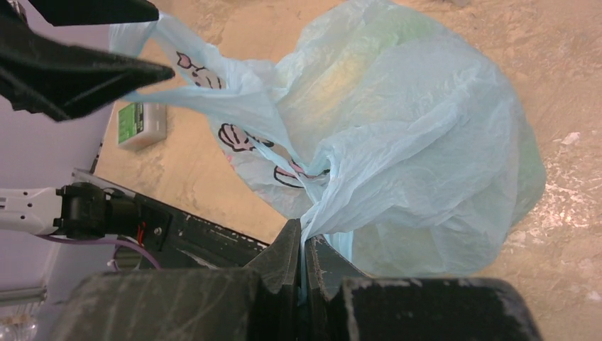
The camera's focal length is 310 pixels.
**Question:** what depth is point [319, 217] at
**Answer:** About 13.0 cm.

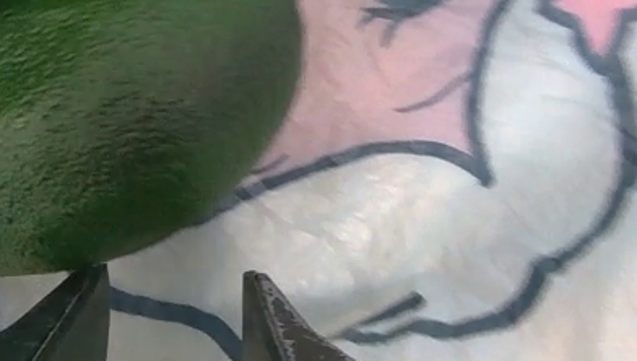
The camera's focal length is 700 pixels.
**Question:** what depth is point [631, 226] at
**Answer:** About 17.8 cm.

